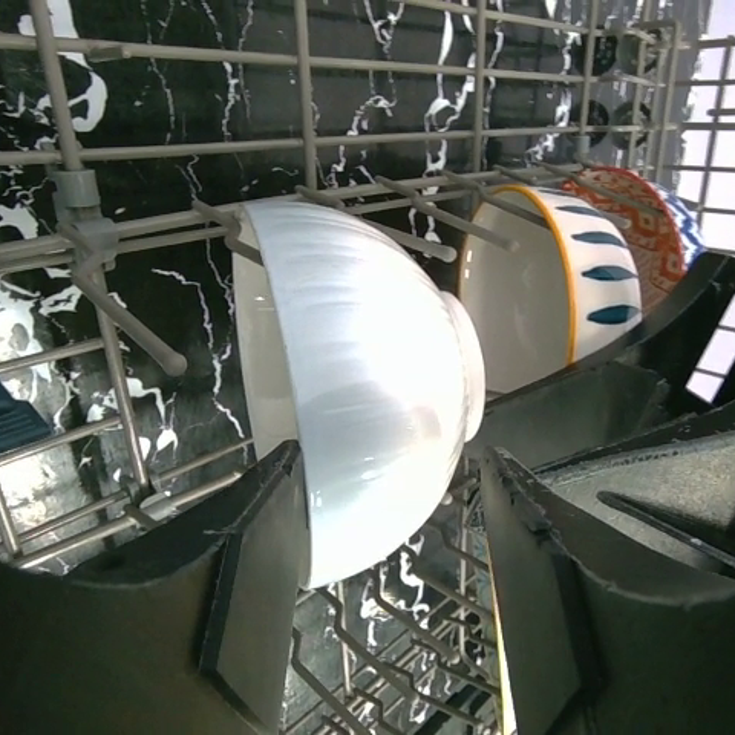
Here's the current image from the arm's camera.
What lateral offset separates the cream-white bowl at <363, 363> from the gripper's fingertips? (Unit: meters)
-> 0.009m left.
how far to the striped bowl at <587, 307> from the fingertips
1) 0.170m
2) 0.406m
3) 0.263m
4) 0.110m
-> 4
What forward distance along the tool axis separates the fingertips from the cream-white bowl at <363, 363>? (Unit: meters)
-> 0.014m.
